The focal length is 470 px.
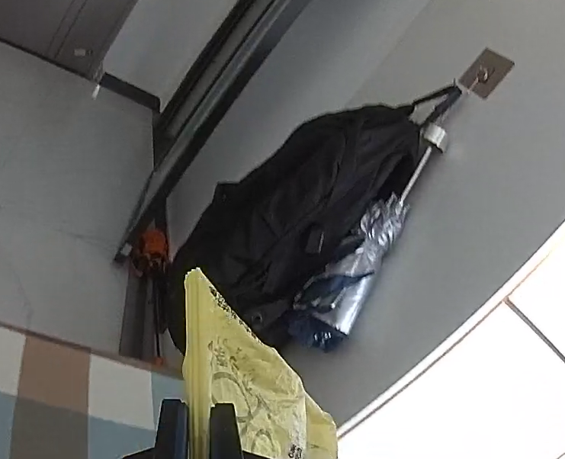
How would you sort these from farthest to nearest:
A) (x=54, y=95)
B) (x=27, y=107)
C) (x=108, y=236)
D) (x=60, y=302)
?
(x=54, y=95)
(x=27, y=107)
(x=108, y=236)
(x=60, y=302)

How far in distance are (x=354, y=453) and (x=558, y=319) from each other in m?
0.343

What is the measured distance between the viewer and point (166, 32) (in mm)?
2227

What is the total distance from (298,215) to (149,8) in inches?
79.31

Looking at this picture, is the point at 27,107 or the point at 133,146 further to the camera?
the point at 133,146

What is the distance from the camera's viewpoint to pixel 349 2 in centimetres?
104.3

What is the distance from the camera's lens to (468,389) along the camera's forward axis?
1.909 feet

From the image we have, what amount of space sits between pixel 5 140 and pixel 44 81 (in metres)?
0.676

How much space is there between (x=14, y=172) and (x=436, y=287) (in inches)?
46.87

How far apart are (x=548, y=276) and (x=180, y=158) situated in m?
0.833

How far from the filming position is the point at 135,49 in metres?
2.243

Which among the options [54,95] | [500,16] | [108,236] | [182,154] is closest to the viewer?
[500,16]

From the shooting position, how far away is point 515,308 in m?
0.502

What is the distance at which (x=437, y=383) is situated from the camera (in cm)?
55.0

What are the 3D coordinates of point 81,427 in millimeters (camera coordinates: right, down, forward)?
(-154, 153, 318)

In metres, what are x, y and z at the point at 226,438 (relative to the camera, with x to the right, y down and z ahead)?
(-0.011, 0.044, 0.093)

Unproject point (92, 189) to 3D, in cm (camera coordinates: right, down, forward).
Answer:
(-59.9, -14.0, 141.8)

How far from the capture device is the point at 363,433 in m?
0.582

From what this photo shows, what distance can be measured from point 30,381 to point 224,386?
26.8cm

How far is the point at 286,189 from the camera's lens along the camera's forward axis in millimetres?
593

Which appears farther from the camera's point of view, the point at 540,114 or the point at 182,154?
the point at 182,154

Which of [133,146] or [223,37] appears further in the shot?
[223,37]

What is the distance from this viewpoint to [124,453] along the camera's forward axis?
1.075ft
